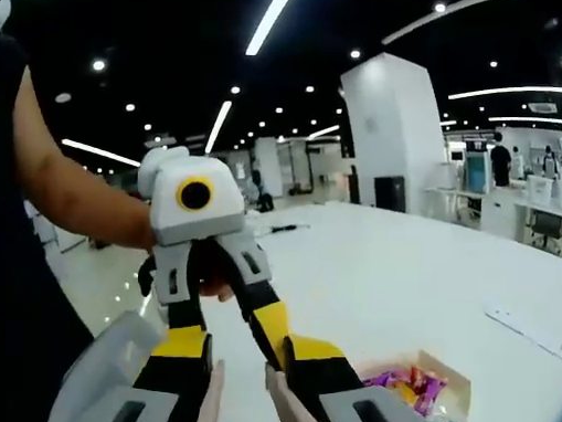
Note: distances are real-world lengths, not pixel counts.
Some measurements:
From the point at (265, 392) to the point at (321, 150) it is 5.94 metres.
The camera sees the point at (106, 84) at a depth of 2.35 metres.
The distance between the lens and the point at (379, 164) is 3.01 metres.
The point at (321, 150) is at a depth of 5.82 metres.
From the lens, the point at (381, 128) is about 2.85 metres away.
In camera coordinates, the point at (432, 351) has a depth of 0.29 metres.
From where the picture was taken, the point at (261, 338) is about 0.13 metres away.
